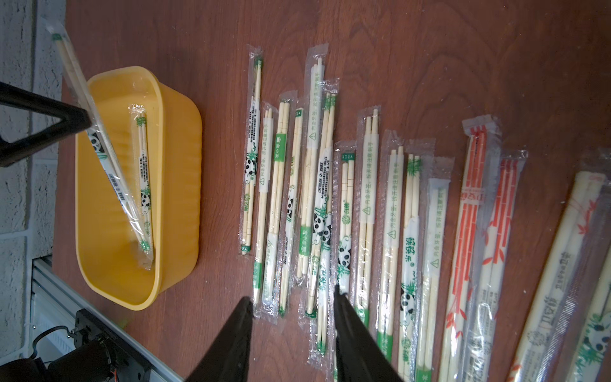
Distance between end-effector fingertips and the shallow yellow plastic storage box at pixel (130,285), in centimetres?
27.4 centimetres in a straight line.

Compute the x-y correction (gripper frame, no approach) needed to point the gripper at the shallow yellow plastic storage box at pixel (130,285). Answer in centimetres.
It's 20.7 centimetres to the left and 13.0 centimetres down.

